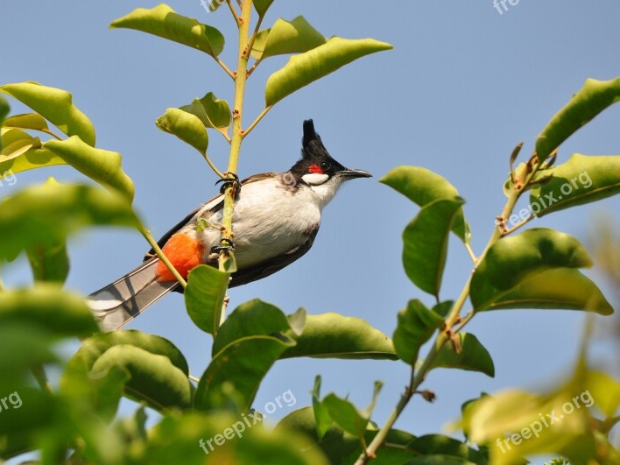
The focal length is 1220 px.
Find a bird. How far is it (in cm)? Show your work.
Location: (255, 232)
Edge pixels: (95, 316), (357, 169)
Size in the image = √((357 - 95)² + (316 - 169)²) = 300 px
Actual size ≈ 17.0 cm
Depth = focal length · actual size / size in the image = 1220 · 17.0 / 300 = 69.1 cm
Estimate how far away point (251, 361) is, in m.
0.358
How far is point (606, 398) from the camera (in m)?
0.314
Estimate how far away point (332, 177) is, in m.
0.764
